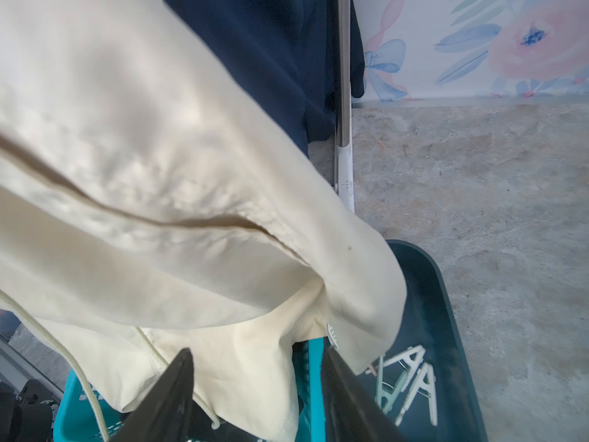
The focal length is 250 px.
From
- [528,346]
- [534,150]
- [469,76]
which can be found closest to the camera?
[528,346]

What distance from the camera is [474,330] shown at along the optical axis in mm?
359

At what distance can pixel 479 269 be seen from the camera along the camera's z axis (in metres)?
0.393

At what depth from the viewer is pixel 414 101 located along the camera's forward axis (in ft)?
1.872

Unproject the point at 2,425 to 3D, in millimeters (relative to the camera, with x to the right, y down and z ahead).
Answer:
(-424, 279, 304)

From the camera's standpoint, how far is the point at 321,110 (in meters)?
0.404

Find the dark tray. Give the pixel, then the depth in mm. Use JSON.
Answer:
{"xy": [433, 291], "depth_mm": 347}

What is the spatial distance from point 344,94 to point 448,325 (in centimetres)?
31.6

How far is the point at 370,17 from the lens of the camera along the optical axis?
0.485 metres

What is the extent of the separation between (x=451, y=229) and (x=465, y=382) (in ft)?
0.699

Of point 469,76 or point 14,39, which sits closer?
point 14,39

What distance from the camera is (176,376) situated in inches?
2.60

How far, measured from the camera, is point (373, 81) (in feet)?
1.897

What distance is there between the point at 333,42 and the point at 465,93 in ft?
1.214

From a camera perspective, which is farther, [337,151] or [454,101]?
[454,101]

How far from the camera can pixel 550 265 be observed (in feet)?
1.259

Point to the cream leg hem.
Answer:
(230, 363)

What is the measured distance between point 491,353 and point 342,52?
15.89 inches

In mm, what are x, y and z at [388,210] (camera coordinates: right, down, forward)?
(161, -18, 461)
